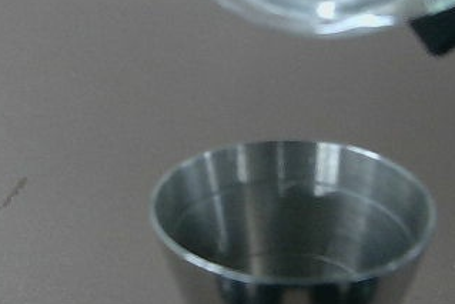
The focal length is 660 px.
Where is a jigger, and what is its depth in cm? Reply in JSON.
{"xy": [291, 269], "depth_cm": 13.7}
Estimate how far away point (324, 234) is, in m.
0.135
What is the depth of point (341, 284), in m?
0.095
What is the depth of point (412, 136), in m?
0.360
